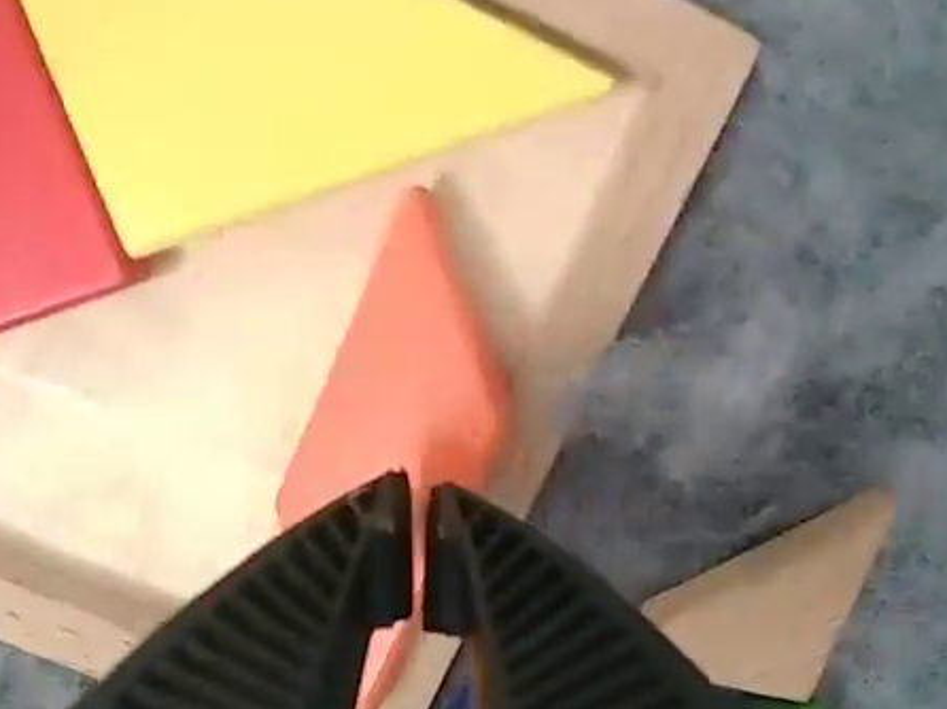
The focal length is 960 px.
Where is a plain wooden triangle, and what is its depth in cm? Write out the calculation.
Pixel: (769, 610)
Edges: (763, 544), (824, 667)
Apparent size = √((824 - 763)² + (667 - 544)²) = 137 px
Real size ≈ 2.1 cm
Depth = focal length · real size / apparent size = 960 · 2.1 / 137 = 14.7 cm
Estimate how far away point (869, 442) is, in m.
0.14
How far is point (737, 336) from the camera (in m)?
0.14
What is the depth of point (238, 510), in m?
0.14
